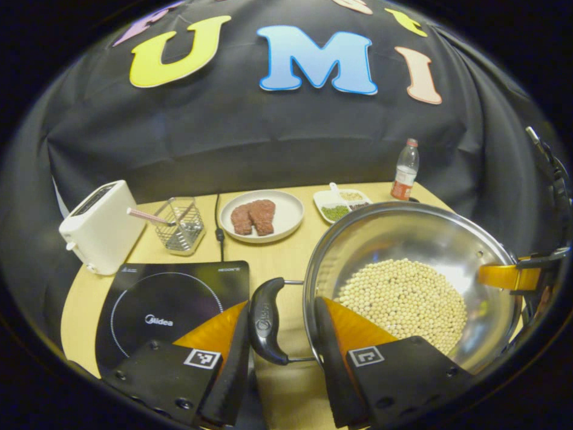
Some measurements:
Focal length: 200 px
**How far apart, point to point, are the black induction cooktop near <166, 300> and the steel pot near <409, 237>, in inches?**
14.7

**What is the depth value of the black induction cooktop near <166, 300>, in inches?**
8.9

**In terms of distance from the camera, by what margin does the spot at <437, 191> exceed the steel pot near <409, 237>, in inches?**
18.0

